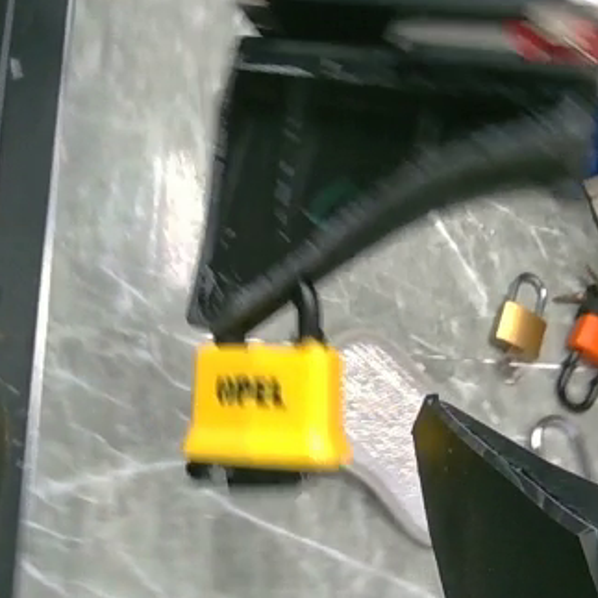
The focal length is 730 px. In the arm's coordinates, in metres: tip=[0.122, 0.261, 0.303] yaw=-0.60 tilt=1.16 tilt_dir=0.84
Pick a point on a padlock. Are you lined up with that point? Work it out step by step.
Padlock: pixel (267, 400)
Where the gripper would land, going straight down: (87, 485)
Gap right in the image ≈ 0.031 m
Gap up in the image ≈ 0.014 m
Image right, in the arm's axes = (cos(yaw), sin(yaw)) = (cos(-0.60), sin(-0.60)) = (0.825, -0.565)
Image up, in the arm's axes = (-sin(yaw), cos(yaw)) = (0.565, 0.825)
Move = gap right · image right + gap up · image up = 0.031 · (0.825, -0.565) + 0.014 · (0.565, 0.825) = (0.033, -0.006) m
Goal = tip + move = (0.122, 0.261) + (0.033, -0.006) = (0.155, 0.255) m
Distance to move = √(0.033² + (-0.006)²) = 0.034 m
Lined up (within 0.02 m)? 0.034 ≥ 0.02, so no
